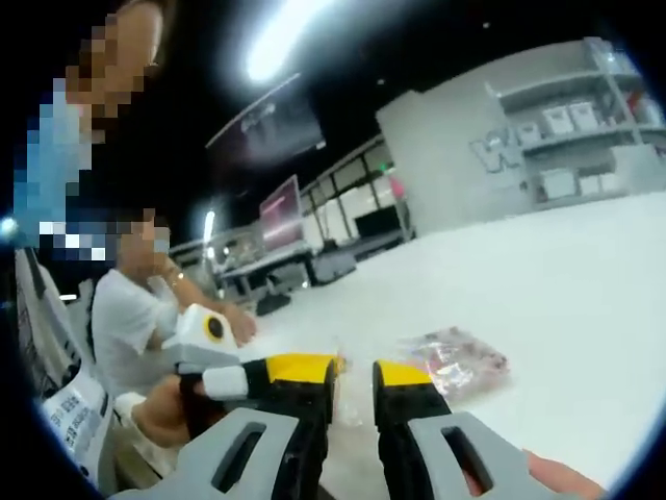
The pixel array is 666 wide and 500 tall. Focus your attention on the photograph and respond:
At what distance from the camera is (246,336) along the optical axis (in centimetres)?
38.0

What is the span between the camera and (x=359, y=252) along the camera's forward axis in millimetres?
2553

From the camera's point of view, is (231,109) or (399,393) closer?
(399,393)

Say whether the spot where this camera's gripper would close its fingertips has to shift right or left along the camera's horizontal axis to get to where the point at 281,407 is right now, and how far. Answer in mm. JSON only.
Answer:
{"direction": "left", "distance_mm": 34}

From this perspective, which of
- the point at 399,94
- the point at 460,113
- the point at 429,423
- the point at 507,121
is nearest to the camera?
the point at 429,423

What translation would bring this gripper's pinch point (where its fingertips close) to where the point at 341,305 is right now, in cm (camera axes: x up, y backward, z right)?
(-4.4, -32.3, -2.1)

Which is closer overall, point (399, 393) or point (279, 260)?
point (399, 393)

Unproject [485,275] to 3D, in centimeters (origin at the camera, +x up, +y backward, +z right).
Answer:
(-3.1, -33.5, 24.7)

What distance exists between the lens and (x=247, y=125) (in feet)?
2.427

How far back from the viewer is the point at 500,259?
1.247ft

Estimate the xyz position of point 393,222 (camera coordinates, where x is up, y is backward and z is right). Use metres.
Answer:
(0.550, -3.342, 0.738)

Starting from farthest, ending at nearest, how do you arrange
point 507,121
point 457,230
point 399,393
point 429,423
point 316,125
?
point 507,121
point 457,230
point 316,125
point 399,393
point 429,423

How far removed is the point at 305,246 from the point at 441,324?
0.560 meters

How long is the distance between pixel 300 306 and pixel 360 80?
3184 mm

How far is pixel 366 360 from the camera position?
0.221 m

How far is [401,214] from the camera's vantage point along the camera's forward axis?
3.142m

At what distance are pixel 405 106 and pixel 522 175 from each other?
6.148 feet

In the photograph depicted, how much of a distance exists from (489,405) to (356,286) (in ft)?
1.563

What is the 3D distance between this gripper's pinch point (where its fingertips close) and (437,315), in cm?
18.7

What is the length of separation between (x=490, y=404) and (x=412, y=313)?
8.24 inches

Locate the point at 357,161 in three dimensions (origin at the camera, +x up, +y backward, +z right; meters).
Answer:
(1.856, -3.985, 0.215)

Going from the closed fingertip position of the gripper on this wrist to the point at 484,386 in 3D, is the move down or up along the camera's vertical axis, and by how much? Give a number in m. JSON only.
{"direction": "down", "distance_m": 0.039}

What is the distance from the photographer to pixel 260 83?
6.061ft

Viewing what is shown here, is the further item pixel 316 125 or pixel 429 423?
pixel 316 125

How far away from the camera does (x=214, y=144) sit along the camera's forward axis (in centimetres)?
82.3

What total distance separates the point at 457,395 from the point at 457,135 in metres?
2.927

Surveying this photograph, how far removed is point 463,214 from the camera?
2480mm
